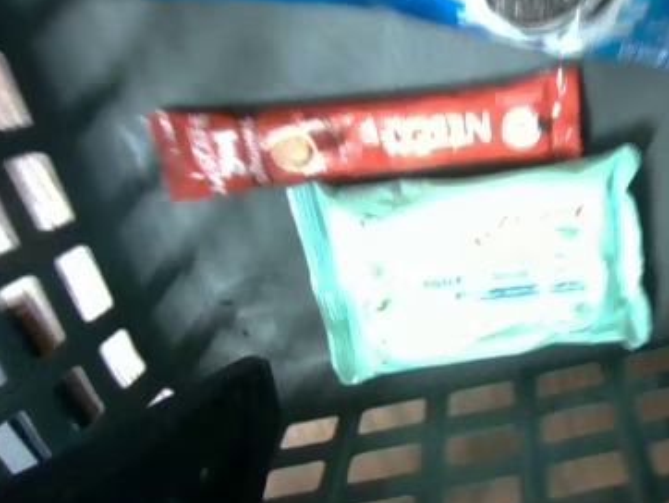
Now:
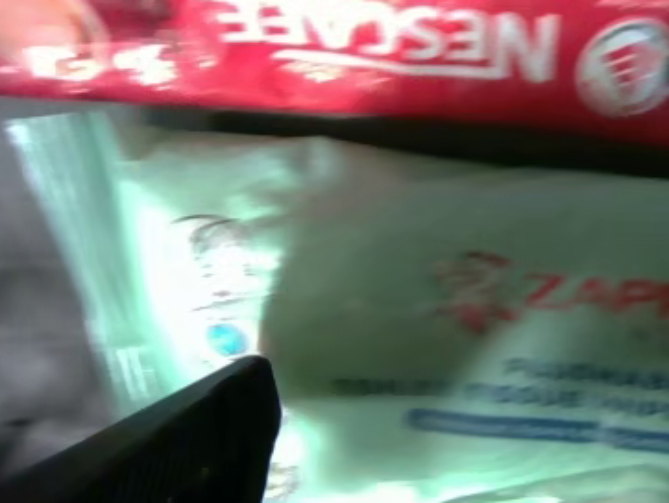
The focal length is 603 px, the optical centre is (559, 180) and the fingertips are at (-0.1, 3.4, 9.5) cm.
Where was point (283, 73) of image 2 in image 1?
[387, 154]
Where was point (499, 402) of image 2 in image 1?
[495, 280]
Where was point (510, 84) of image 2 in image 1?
[476, 143]
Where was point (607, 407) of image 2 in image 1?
[541, 273]
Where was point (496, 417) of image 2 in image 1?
[495, 288]
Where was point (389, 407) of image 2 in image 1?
[449, 292]
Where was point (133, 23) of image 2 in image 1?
[329, 144]
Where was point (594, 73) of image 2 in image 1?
[508, 132]
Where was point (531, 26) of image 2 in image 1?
[480, 119]
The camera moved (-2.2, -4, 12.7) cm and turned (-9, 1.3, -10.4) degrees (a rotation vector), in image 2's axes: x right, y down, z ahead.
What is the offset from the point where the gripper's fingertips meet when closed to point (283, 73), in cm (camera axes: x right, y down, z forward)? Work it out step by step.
In image 1: (387, 154)
Lens distortion: small
Corrected for the turn = (387, 154) rotated by (9, -1.3, 10.4) degrees = (384, 24)
Parallax in x = 384 - 283 = 101 px
Pixels from centre = 384 - 559 = -175 px
Depth = (focal length × move right - pixels from centre × move ahead) / parallax = (603 × (-2.2) - (-175) × 12.7) / 101 = (-1326.6 - (-2222.5)) / 101 = 895.9 / 101 = 8.9 cm
Right of the camera = (x - centre x) × depth / focal length = (283 - 559) × 8.9 / 603 = -4.1 cm
Down from the camera = (y - centre y) × depth / focal length = (73 - 180) × 8.9 / 603 = -1.6 cm
From the fingertips = (right, down, depth) - fingertips = (-4.1, -1.6, 8.9) - (-0.1, 3.4, 9.5) = (-4.0, -5.0, -0.6) cm
Between the fingers? no
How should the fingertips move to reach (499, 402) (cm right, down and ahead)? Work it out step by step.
In image 1: (495, 280)
Lens distortion: small
Corrected for the turn = (495, 280) rotated by (9, -1.3, 10.4) degrees = (474, 171)
Parallax in y = 171 - 402 = -231 px
Pixels from centre = 171 - 180 = -9 px
Depth = (focal length × move down - pixels from centre × move ahead) / parallax = (603 × (-4) - (-9) × 12.7) / (-231) = (-2412 - (-114.3)) / (-231) = -2297.7 / (-231) = 9.9 cm
Right of the camera = (x - centre x) × depth / focal length = (499 - 559) × 9.9 / 603 = -1.0 cm
Down from the camera = (y - centre y) × depth / focal length = (402 - 180) × 9.9 / 603 = 3.6 cm
From the fingertips = (right, down, depth) - fingertips = (-1.0, 3.6, 9.9) - (-0.1, 3.4, 9.5) = (-0.9, 0.2, 0.4) cm
Between the fingers? yes
